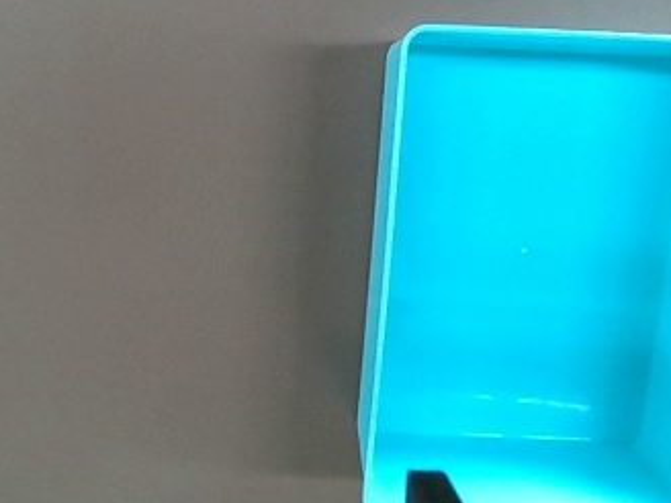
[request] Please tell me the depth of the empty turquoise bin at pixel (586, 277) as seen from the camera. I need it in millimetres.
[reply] Roughly 624 mm from the viewpoint.
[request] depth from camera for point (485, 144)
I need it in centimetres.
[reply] Looks like 58.9 cm.
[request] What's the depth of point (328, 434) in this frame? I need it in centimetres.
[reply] I'd estimate 63.7 cm.
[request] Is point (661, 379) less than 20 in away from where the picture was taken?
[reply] nope
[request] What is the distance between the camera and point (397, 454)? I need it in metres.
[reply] That's 0.627 m.
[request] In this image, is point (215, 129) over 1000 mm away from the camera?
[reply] nope
